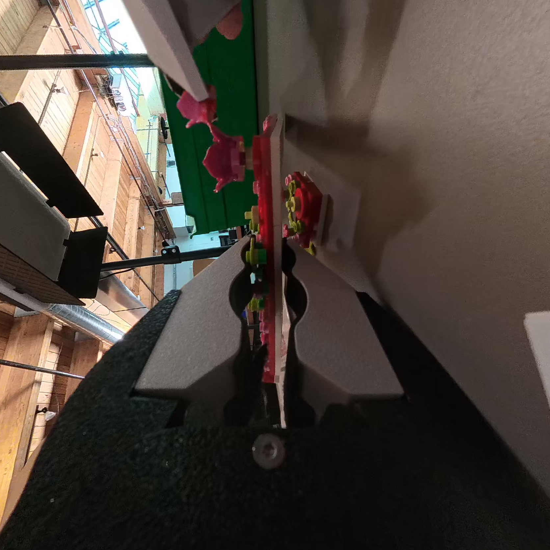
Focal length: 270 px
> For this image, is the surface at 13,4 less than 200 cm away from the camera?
no
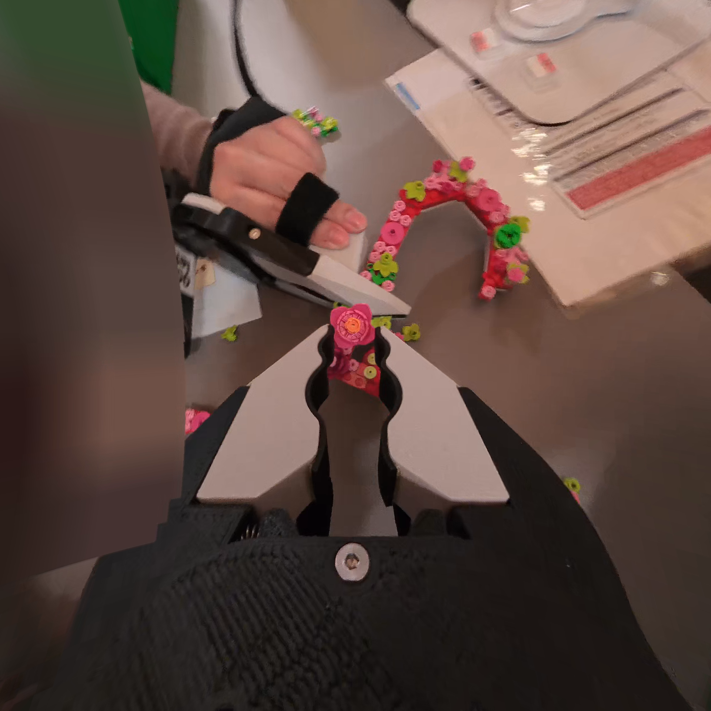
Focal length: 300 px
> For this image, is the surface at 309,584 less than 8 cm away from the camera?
yes
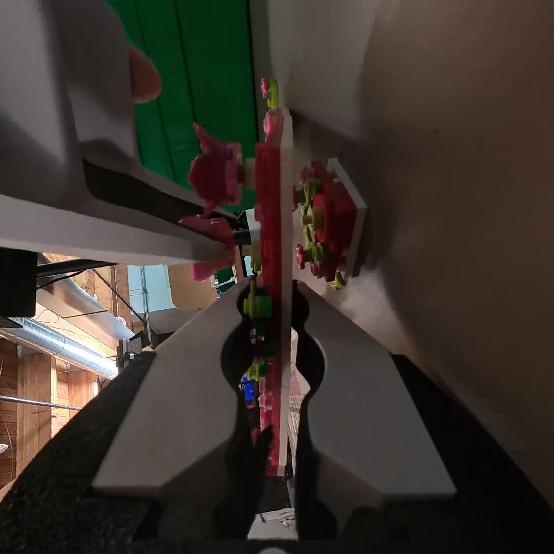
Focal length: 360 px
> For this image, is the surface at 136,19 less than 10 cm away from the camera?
no
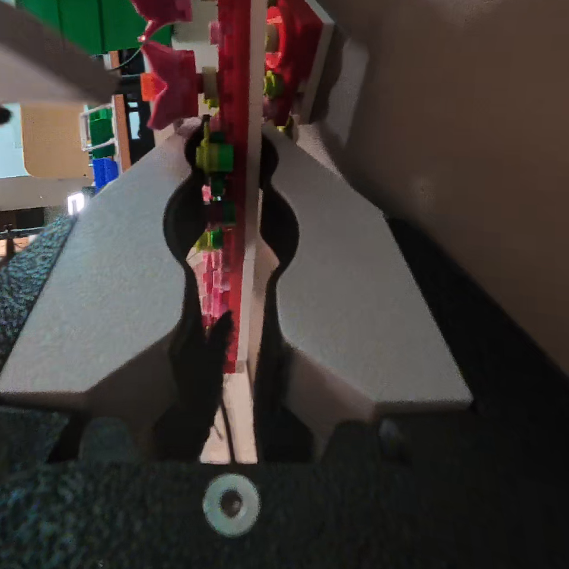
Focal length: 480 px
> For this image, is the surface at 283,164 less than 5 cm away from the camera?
no
